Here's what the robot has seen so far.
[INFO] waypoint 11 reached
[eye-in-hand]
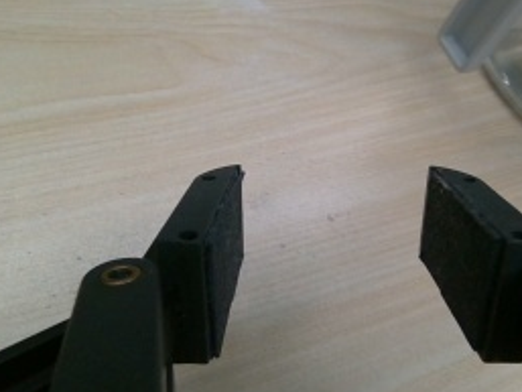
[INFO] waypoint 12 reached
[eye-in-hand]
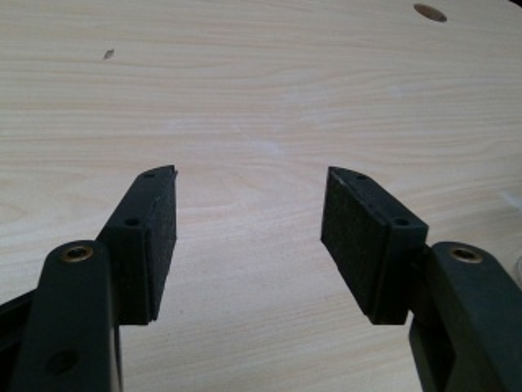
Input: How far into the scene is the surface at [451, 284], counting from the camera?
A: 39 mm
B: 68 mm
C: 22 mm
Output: B
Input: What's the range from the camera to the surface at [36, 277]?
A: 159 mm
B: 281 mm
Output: A
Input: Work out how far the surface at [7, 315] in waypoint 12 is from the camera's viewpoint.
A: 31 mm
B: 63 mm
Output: B
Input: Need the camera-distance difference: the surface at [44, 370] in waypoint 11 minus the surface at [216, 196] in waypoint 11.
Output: -24 mm
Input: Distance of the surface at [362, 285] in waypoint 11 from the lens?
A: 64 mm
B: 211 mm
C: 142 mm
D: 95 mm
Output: C
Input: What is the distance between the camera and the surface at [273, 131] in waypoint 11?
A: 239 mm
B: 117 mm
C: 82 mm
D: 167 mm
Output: D
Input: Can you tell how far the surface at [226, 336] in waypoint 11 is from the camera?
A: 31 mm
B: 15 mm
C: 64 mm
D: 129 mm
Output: D
